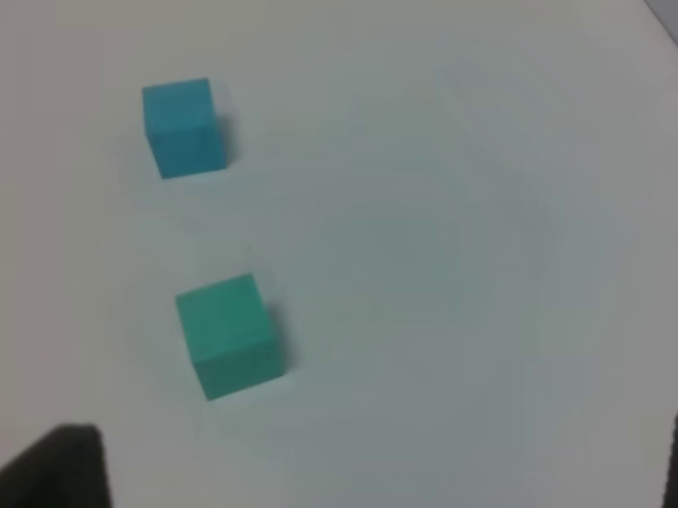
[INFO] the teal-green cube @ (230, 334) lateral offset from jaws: left: 5 cm
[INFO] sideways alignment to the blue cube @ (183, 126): left: 8 cm
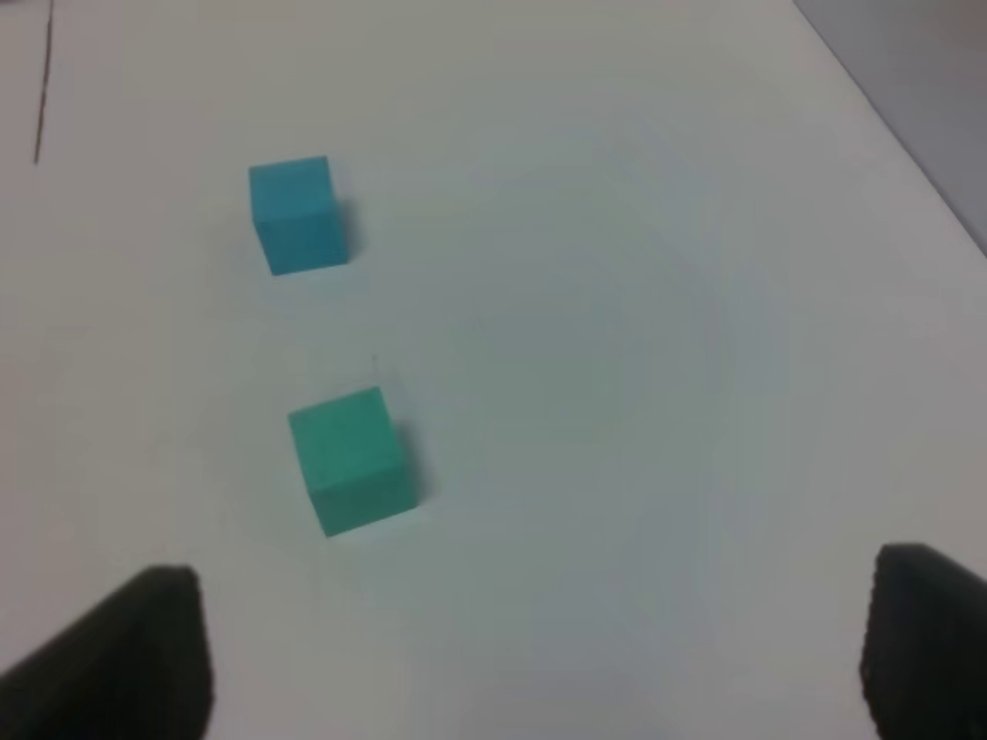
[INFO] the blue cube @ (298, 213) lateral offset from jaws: left: 8 cm
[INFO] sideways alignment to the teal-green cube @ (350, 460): left: 5 cm
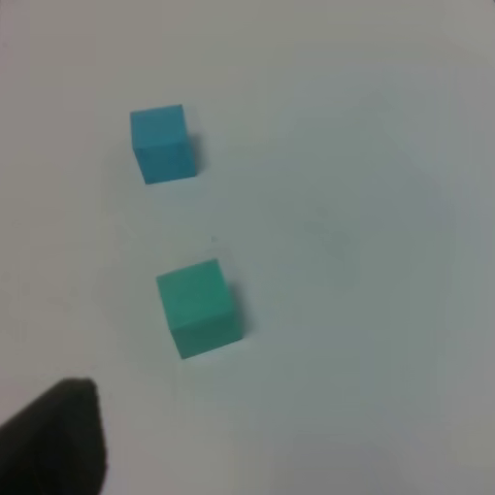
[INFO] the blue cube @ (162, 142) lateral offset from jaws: left: 8 cm
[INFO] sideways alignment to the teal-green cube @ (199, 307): left: 5 cm
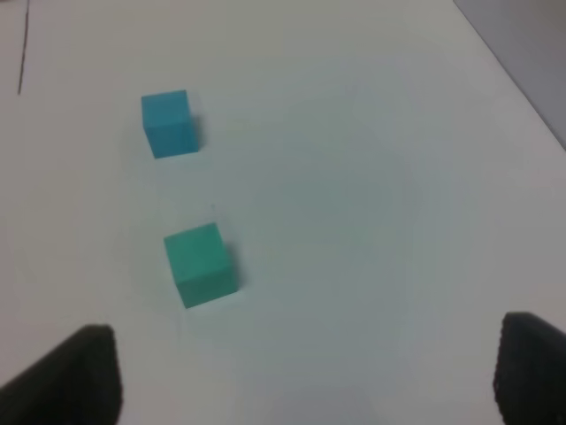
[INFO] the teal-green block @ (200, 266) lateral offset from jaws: left: 5 cm
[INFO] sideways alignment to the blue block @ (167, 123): left: 9 cm
